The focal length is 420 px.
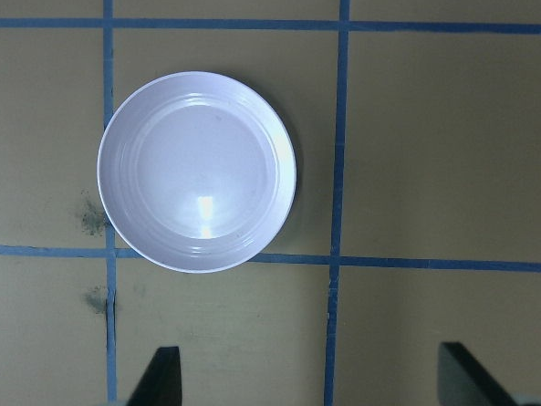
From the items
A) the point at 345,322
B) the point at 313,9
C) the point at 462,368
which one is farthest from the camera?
the point at 345,322

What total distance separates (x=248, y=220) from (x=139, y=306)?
6.11 inches

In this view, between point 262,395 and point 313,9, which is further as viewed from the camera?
point 262,395

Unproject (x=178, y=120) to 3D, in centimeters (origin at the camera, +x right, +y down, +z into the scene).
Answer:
(-9.5, -8.5, 43.6)

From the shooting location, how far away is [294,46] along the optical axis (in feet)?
1.395

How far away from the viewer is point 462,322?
0.445 meters

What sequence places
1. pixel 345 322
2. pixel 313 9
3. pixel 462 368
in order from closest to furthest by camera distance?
1. pixel 462 368
2. pixel 313 9
3. pixel 345 322

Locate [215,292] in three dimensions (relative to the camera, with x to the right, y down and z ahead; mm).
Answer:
(-59, 97, 458)

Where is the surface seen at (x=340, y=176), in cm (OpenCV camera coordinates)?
(7.3, -2.7, 43.6)

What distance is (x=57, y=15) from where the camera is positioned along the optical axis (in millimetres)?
436

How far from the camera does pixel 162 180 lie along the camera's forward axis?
445mm

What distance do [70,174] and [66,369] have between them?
0.220 m

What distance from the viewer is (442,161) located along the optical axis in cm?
42.8

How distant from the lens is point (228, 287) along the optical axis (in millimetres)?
457

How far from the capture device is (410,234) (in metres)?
0.438

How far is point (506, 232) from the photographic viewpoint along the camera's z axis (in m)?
0.432

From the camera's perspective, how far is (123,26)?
43.4cm

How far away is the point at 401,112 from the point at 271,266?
20.9 cm

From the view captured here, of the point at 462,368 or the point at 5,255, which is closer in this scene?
the point at 462,368

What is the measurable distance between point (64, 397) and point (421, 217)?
44.5 cm

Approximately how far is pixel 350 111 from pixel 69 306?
37.0 centimetres

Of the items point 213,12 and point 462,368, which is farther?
point 213,12

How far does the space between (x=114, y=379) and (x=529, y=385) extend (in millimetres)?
454
